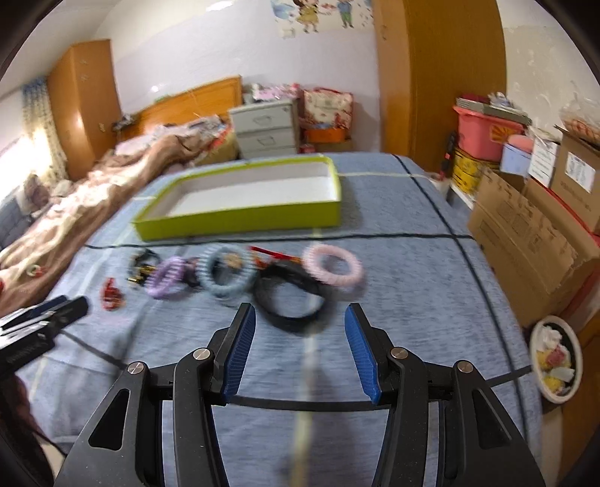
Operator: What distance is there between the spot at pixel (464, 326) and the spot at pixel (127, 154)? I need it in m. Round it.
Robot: 2.21 meters
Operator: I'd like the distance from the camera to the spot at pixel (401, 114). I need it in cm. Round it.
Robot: 94 centimeters
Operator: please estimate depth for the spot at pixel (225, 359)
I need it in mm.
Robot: 73 millimeters
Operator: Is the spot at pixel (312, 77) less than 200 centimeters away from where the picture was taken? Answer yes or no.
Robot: yes
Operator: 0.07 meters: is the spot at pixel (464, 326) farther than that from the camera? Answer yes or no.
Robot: yes
